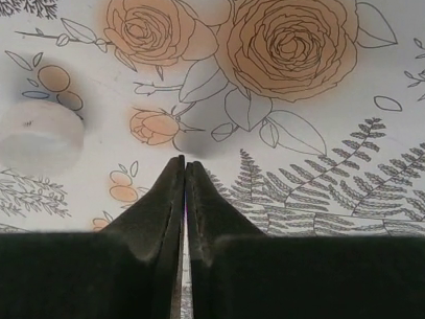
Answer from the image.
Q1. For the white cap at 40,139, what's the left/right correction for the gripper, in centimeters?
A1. 5.1 centimeters left

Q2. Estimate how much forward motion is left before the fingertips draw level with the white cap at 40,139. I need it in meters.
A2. about 0.005 meters

